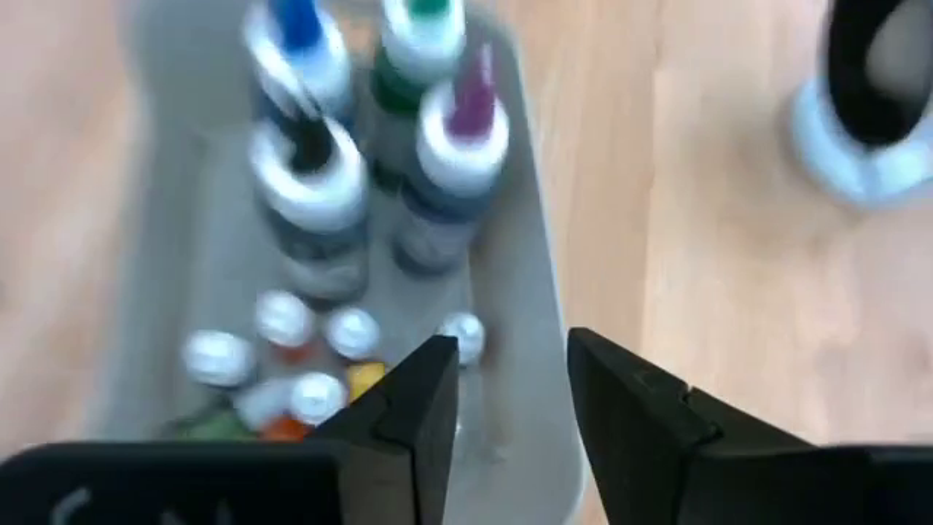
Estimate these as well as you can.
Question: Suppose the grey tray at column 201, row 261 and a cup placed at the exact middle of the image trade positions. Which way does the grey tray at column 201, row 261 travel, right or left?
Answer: Right

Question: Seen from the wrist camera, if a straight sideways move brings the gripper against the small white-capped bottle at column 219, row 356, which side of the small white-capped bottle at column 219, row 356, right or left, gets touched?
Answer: Right

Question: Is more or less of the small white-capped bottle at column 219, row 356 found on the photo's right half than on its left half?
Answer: Less

